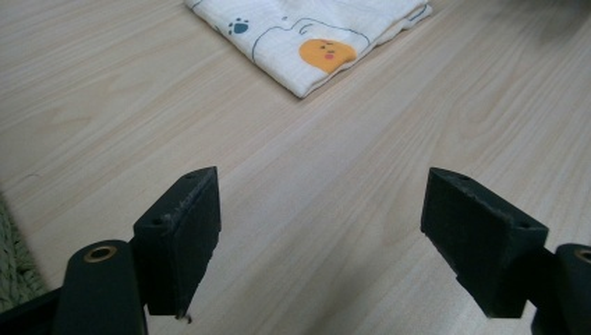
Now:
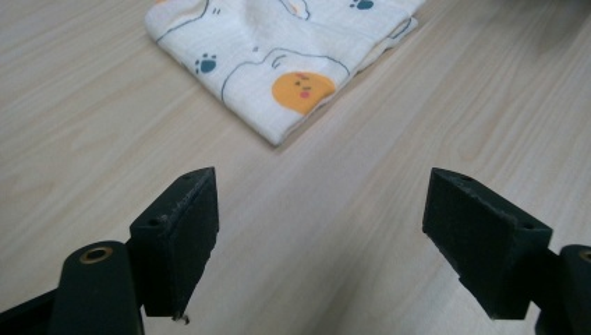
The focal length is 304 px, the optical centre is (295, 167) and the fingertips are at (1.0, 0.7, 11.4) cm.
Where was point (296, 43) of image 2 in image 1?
[322, 15]
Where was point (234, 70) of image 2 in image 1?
[265, 32]
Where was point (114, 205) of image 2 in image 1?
[146, 139]
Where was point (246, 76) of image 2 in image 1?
[275, 38]
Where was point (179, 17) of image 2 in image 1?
out of view
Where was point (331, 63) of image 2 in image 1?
[352, 35]
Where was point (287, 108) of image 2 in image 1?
[313, 66]
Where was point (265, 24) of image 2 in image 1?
out of view
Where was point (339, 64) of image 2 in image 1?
[360, 35]
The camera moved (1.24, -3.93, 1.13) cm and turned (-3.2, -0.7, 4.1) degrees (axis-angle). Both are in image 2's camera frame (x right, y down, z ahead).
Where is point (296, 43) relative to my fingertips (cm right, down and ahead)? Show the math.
Same point in image 1: (322, 15)
Lens distortion: small
With the camera's turn undone = (322, 15) rotated by (3.2, 0.7, -4.1) degrees = (315, -9)
Disparity in y = -9 - 43 = -52 px
Pixels from centre = -9 - 167 = -176 px
Depth = (focal length * move down - pixels from centre * move ahead) / disparity = (304 * (-3.93) - (-176) * 1.13) / (-52) = (-1194.72 - (-198.88)) / (-52) = -995.84 / (-52) = 19.2 cm
Right of the camera = (x - centre x) * depth / focal length = (296 - 295) * 19.2 / 304 = 0.1 cm
Down from the camera = (y - centre y) * depth / focal length = (43 - 167) * 19.2 / 304 = -7.8 cm
Offset = (right, down, depth) - fingertips = (0.1, -7.8, 19.2) - (1.0, 0.7, 11.4) = (-0.9, -8.5, 7.8) cm
Between the fingers? no
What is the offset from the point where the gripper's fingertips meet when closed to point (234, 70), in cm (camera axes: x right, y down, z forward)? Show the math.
Same point in image 1: (265, 32)
Lens distortion: small
With the camera's turn undone = (265, 32) rotated by (3.2, 0.7, -4.1) degrees = (258, 14)
Disparity in y = 14 - 70 = -56 px
Pixels from centre = 14 - 167 = -153 px
Depth = (focal length * move down - pixels from centre * move ahead) / disparity = (304 * (-3.93) - (-153) * 1.13) / (-56) = (-1194.72 - (-172.89)) / (-56) = -1021.83 / (-56) = 18.2 cm
Right of the camera = (x - centre x) * depth / focal length = (234 - 295) * 18.2 / 304 = -3.7 cm
Down from the camera = (y - centre y) * depth / focal length = (70 - 167) * 18.2 / 304 = -5.8 cm
Offset = (right, down, depth) - fingertips = (-3.7, -5.8, 18.2) - (1.0, 0.7, 11.4) = (-4.7, -6.5, 6.8) cm
Between the fingers? no
